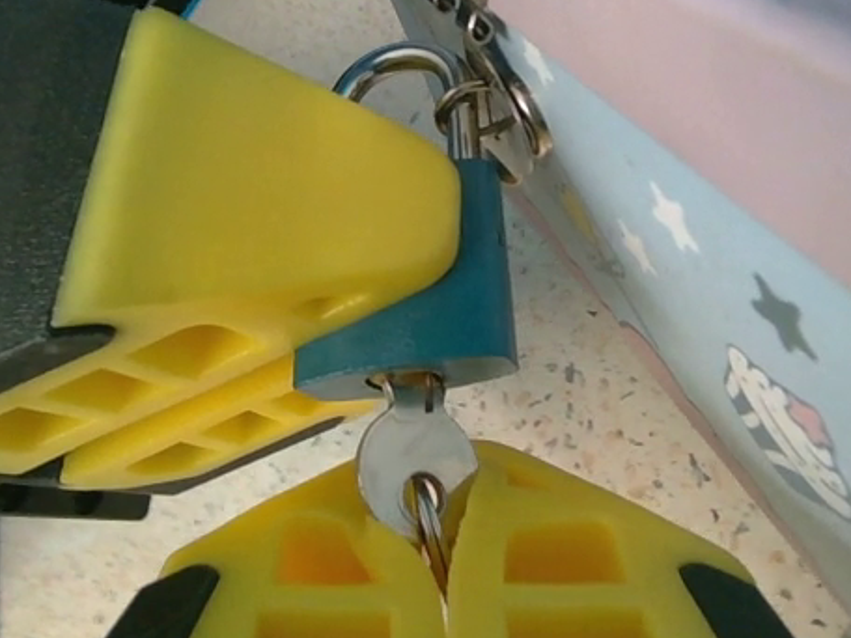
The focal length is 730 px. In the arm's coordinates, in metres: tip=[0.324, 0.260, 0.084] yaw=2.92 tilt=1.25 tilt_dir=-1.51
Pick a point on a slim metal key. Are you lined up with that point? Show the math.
Slim metal key: pixel (402, 454)
Going straight down, the gripper lands at: (446, 485)
Gap right in the image: about 0.008 m, ignoring height (the point only appears left of the landing spot because of the viewpoint)
Gap up in the image: about -0.002 m
Image right, in the arm's axes = (cos(yaw), sin(yaw)) = (cos(2.92), sin(2.92)) = (-0.976, 0.220)
Image up, in the arm's axes = (-sin(yaw), cos(yaw)) = (-0.220, -0.976)
Move = gap right * image right + gap up * image up = 0.008 * (-0.976, 0.220) + (-0.002) * (-0.220, -0.976) = (-0.007, 0.004) m
Goal = tip + move = (0.324, 0.260) + (-0.007, 0.004) = (0.317, 0.264) m
Distance to move = sqrt((-0.007)^2 + 0.004^2) = 0.008 m
Lined up (within 0.02 m)? 0.008 < 0.02, so yes
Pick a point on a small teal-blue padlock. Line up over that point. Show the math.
Small teal-blue padlock: pixel (461, 291)
Going straight down, the gripper lands at: (446, 485)
Gap right in the image: about 0.020 m
Gap up in the image: about 0.011 m
Image right, in the arm's axes = (cos(yaw), sin(yaw)) = (cos(2.92), sin(2.92)) = (-0.976, 0.220)
Image up, in the arm's axes = (-sin(yaw), cos(yaw)) = (-0.220, -0.976)
Move = gap right * image right + gap up * image up = 0.020 * (-0.976, 0.220) + 0.011 * (-0.220, -0.976) = (-0.022, -0.006) m
Goal = tip + move = (0.324, 0.260) + (-0.022, -0.006) = (0.302, 0.254) m
Distance to move = sqrt((-0.022)^2 + (-0.006)^2) = 0.023 m
Lined up already (within 0.02 m)? 0.023 >= 0.02, so no
